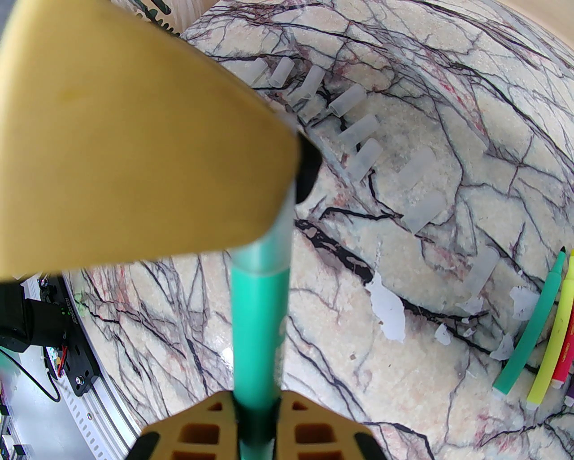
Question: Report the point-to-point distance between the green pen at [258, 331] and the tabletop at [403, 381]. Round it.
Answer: About 0.16 metres

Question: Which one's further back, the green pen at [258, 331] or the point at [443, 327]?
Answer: The point at [443, 327]

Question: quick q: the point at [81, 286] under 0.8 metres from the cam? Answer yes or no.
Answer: Yes

